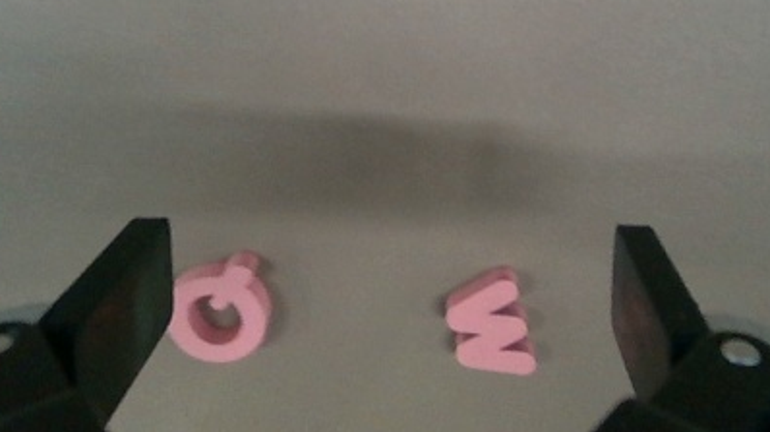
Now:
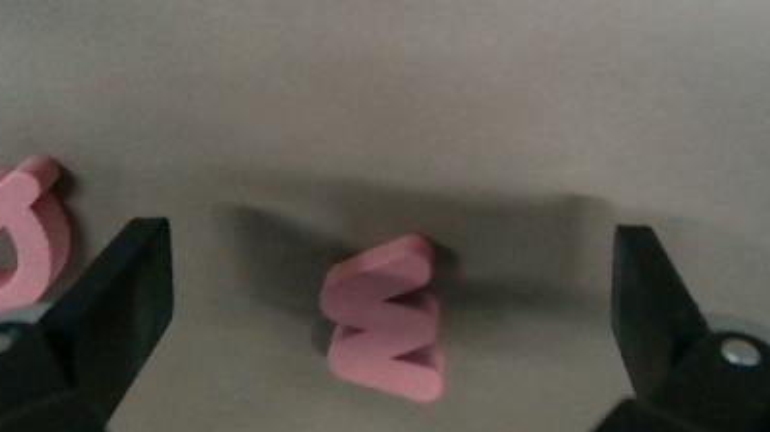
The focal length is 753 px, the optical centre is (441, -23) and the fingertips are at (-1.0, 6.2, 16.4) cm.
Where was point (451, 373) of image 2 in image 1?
[541, 353]
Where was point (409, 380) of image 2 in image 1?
[512, 362]
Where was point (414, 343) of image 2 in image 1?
[513, 338]
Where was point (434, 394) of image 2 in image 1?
[531, 368]
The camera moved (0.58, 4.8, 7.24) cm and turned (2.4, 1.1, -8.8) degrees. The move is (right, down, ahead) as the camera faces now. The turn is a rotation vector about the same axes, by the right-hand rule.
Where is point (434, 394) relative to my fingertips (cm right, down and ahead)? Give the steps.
Match in image 1: (531, 368)
Lens distortion: small, but the shift is too small to rely on once the turn is undone
Estimated depth: about 15.9 cm
Right of the camera = (x - centre x) * depth / focal length = (434 - 441) * 15.9 / 753 = -0.1 cm
Down from the camera = (y - centre y) * depth / focal length = (394 - (-23)) * 15.9 / 753 = 8.8 cm
Offset = (right, down, depth) - fingertips = (-0.1, 8.8, 15.9) - (-1.0, 6.2, 16.4) = (0.9, 2.6, -0.5) cm
If I closed now, would that point be between the fingertips? no
